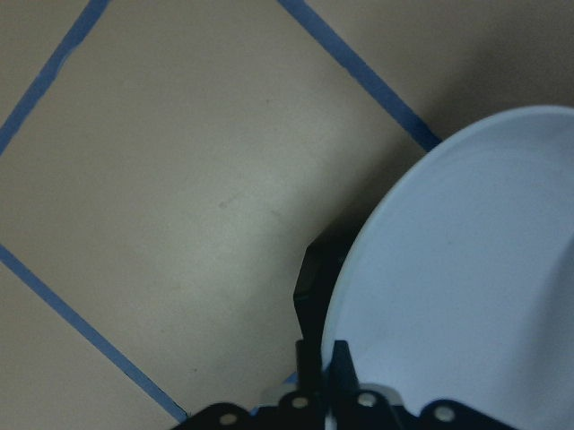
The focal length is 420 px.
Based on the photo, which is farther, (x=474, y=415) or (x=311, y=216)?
(x=311, y=216)

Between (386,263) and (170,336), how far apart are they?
15.8 centimetres

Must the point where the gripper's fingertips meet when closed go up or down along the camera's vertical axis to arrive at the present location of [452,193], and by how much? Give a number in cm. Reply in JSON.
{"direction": "up", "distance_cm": 6.8}

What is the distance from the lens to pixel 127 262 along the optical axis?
10.29 inches

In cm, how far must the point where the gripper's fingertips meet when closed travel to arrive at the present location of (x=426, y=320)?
6.2

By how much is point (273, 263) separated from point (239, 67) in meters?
0.11

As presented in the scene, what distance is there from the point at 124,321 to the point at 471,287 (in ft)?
0.69

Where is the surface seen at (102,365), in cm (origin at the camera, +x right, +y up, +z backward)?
(-12.5, -10.0, -27.9)

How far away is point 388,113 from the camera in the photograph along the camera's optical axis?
0.740 feet

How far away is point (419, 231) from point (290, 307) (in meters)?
0.10

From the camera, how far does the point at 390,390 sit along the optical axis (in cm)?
13.2

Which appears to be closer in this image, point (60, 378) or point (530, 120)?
point (530, 120)

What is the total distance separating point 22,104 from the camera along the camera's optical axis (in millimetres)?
247

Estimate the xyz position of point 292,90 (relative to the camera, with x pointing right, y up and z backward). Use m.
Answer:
(0.002, 0.070, -0.229)

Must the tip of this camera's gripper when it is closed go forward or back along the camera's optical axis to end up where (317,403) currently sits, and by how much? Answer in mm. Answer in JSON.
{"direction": "back", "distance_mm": 47}

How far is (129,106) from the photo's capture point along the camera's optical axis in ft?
0.79

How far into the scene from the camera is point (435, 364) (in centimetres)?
19.9

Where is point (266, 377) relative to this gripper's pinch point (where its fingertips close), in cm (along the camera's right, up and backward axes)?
(-2.7, -4.6, -10.7)

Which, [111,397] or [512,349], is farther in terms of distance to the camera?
[111,397]

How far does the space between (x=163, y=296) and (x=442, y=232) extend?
17.3cm

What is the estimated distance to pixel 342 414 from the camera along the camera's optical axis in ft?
0.36

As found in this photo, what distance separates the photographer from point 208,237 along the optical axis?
252mm

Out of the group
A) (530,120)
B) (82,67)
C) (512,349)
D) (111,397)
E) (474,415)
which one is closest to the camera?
(474,415)

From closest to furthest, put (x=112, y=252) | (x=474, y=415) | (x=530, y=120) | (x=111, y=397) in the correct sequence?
(x=474, y=415) < (x=530, y=120) < (x=112, y=252) < (x=111, y=397)

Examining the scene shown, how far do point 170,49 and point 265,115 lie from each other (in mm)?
64

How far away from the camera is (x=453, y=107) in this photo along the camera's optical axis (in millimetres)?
221

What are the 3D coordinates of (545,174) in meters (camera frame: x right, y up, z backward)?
(0.123, 0.020, -0.199)
